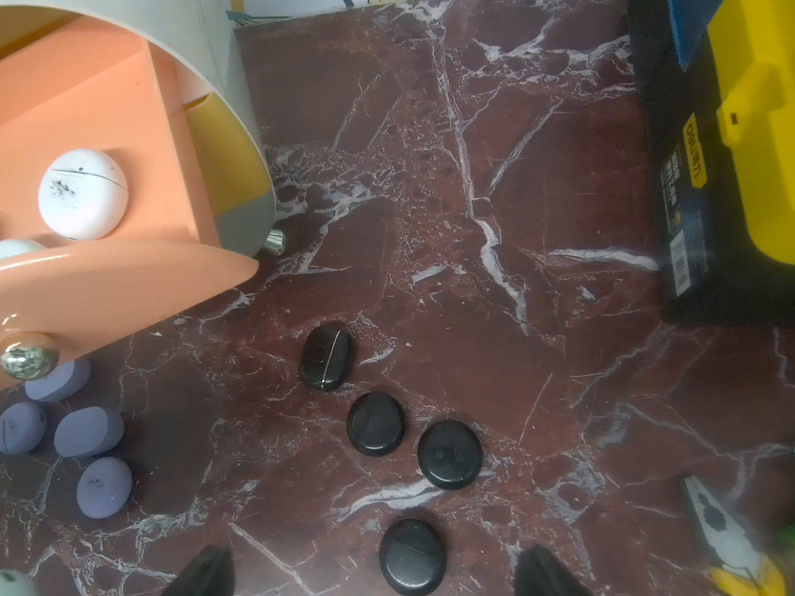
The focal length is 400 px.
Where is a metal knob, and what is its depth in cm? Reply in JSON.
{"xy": [29, 354], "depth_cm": 18.5}
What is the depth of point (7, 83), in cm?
24.4
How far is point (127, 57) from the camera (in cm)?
25.1
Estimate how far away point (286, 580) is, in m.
0.318
